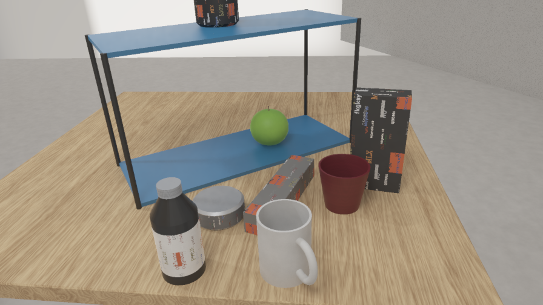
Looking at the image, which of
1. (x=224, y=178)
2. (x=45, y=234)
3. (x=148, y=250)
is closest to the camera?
(x=148, y=250)

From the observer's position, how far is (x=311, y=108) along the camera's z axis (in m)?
1.073

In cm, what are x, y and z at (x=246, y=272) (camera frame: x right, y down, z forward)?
(-3.3, 16.4, 53.0)

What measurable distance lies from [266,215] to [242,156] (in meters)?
0.310

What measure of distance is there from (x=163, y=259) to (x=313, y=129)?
0.528 m

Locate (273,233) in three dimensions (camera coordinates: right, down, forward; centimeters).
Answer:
(0.3, 9.8, 46.6)

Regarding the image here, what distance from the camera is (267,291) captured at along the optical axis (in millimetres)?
499

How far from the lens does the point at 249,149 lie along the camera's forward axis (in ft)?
2.771

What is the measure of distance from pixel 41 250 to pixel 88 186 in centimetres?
18.2

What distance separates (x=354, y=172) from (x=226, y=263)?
26.4cm

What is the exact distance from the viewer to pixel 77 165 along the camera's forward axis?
2.706ft

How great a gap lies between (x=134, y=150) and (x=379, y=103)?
55.2cm

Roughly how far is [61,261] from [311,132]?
57.0cm

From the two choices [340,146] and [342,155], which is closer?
[342,155]

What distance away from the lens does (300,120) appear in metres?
0.979

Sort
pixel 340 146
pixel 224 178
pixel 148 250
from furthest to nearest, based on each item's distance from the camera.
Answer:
pixel 340 146, pixel 224 178, pixel 148 250

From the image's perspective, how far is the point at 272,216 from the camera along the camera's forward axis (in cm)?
52.9

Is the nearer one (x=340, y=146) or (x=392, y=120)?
(x=392, y=120)

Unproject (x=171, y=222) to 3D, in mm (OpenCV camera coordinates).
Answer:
(-120, 84, 470)

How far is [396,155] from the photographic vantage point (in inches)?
25.84

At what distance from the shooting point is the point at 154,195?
0.697 m

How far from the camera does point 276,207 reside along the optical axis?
526mm
